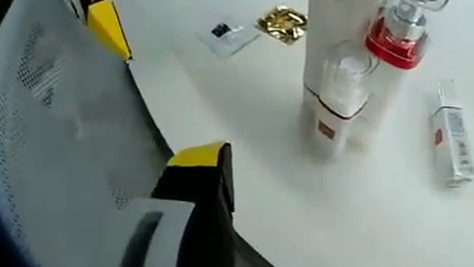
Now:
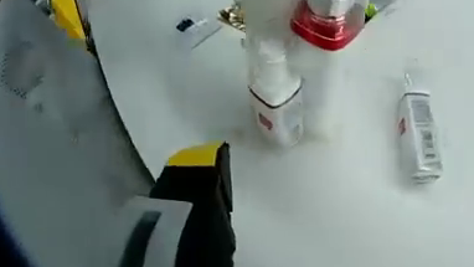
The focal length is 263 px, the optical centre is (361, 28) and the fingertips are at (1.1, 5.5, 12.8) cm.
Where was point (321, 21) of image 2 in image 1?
[397, 43]
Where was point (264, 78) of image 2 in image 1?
[341, 92]
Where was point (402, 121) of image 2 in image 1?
[439, 131]
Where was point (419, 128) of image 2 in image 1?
[455, 138]
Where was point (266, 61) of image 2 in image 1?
[345, 76]
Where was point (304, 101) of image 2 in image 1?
[367, 112]
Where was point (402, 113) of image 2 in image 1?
[438, 124]
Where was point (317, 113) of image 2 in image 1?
[373, 123]
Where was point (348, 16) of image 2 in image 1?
[418, 41]
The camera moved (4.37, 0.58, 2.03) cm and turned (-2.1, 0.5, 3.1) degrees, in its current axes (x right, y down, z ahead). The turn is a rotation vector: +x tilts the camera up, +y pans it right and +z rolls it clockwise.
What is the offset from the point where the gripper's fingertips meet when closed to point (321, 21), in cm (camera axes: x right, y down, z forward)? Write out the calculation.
Match in image 1: (397, 43)
Lens distortion: small
Corrected for the turn = (397, 43) rotated by (2.1, -0.5, -3.1) degrees = (395, 31)
Parallax in x = 395 - 321 = 74 px
Pixels from centre = 395 - 361 = 34 px
Depth = (focal length * move right - pixels from centre * move ahead) / parallax = (263 * 4.37 - 34 * 2.03) / 74 = (1149.31 - 69.02) / 74 = 1080.29 / 74 = 14.6 cm
Right of the camera = (x - centre x) * depth / focal length = (321 - 361) * 14.6 / 263 = -2.2 cm
Down from the camera = (y - centre y) * depth / focal length = (21 - 28) * 14.6 / 263 = -0.4 cm
From the fingertips = (right, down, depth) - fingertips = (-2.2, -0.4, 14.6) - (1.1, 5.5, 12.8) = (-3.3, -5.9, 1.8) cm
Between the fingers? no
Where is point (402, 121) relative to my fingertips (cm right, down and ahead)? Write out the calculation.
Match in image 1: (439, 131)
Lens distortion: too large to triangulate
Estimated depth ~ 23.1 cm
Right of the camera ~ 3.8 cm
Down from the camera ~ 8.5 cm
From the fingertips = (right, down, depth) - fingertips = (3.8, 8.5, 23.1) - (1.1, 5.5, 12.8) = (2.7, 3.0, 10.3) cm
Between the fingers? no
